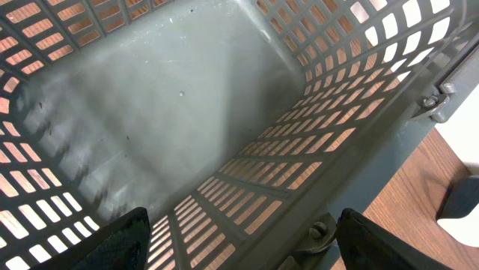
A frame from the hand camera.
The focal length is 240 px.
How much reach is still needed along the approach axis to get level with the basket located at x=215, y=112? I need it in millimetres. 268 mm forward.
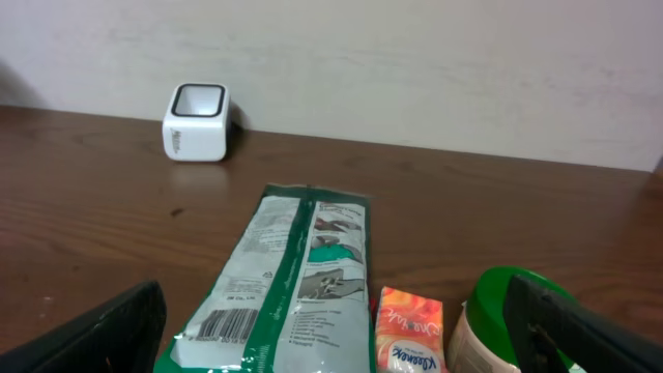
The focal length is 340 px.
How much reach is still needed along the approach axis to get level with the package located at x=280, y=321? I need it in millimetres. 102 mm forward.
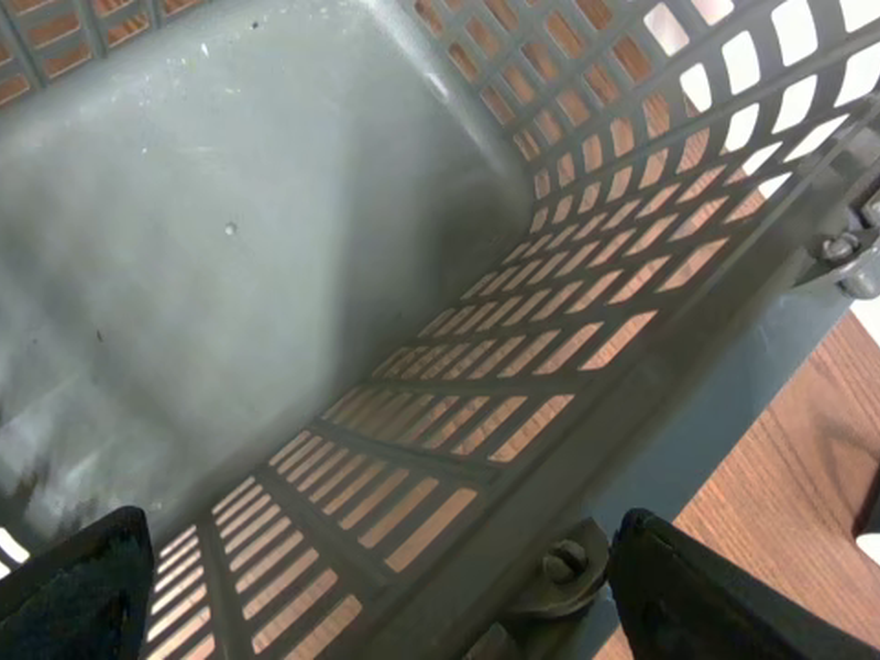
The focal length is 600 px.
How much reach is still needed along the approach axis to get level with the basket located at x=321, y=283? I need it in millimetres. 267 mm forward.
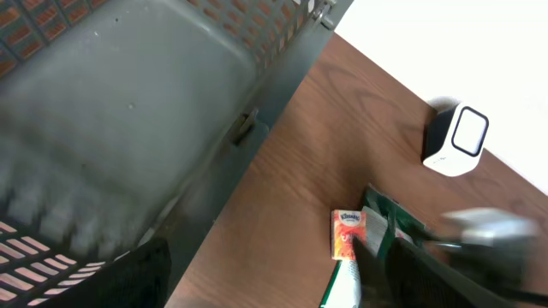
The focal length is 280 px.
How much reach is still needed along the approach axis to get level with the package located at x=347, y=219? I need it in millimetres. 269 mm forward.
